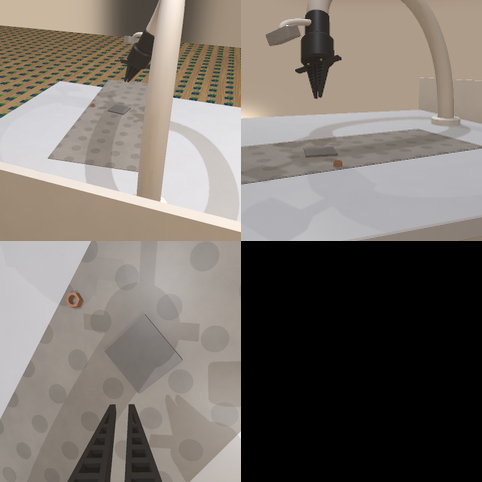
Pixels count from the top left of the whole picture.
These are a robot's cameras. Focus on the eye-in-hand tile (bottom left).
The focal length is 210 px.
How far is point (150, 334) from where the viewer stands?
221mm

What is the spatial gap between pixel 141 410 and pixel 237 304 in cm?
15.3

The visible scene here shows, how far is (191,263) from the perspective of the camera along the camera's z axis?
200mm

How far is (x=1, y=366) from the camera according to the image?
30.9cm

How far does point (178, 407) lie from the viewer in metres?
0.227

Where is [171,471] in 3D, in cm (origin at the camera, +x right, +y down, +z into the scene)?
(6.1, 13.1, 24.2)

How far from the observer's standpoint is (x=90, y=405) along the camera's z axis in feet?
0.873

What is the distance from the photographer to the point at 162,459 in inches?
9.59

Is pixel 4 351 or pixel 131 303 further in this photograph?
pixel 4 351

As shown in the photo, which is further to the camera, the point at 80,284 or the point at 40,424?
the point at 40,424

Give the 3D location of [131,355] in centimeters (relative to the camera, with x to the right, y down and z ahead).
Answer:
(1.3, -0.7, 23.2)

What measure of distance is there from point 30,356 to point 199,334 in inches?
8.62

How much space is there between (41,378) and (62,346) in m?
0.055

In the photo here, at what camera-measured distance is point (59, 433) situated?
29.0cm

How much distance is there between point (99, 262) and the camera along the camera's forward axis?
0.232 m

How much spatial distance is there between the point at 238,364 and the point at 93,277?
0.602 ft
